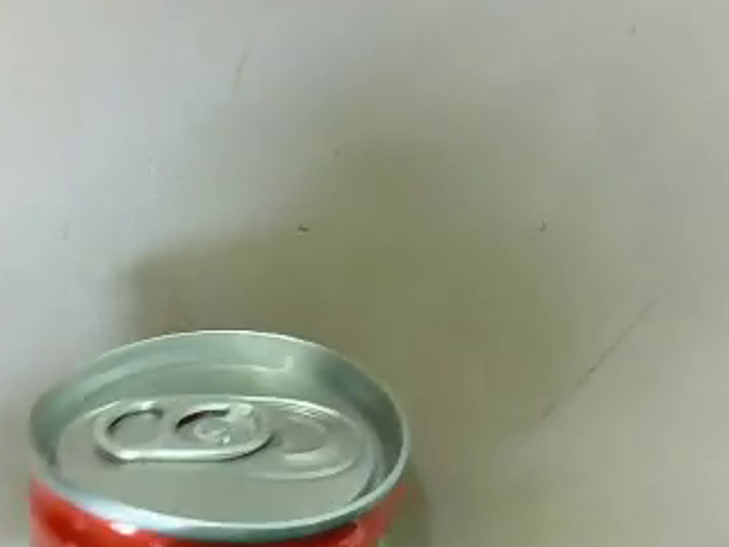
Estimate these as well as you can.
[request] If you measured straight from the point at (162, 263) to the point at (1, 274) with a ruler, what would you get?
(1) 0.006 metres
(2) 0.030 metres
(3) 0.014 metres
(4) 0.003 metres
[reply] (2)
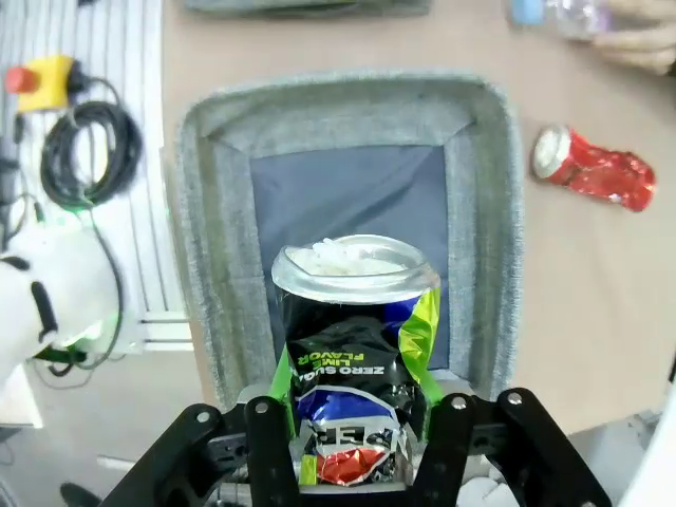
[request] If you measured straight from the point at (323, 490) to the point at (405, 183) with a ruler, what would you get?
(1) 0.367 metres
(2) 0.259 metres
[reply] (2)
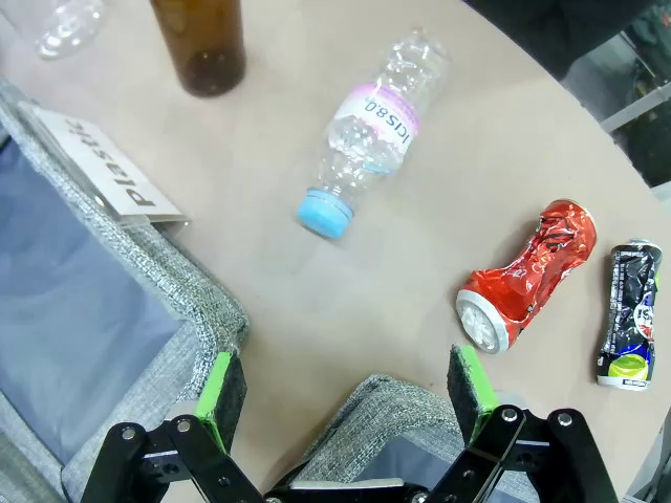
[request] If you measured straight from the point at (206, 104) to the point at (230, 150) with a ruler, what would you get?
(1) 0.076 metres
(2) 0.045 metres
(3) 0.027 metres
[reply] (2)
